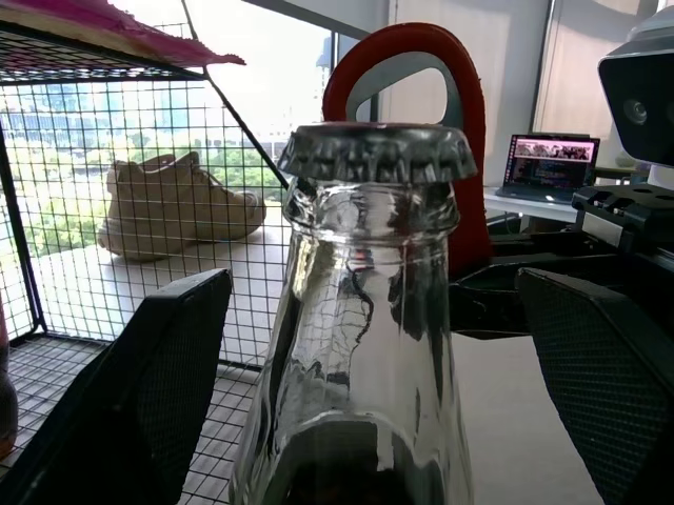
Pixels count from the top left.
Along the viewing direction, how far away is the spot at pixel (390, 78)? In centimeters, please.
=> 10.8 cm
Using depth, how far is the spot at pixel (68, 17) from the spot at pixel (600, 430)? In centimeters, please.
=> 18.8 cm
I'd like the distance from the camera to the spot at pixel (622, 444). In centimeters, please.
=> 6.5 cm
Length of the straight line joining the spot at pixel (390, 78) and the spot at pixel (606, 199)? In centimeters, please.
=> 8.5 cm
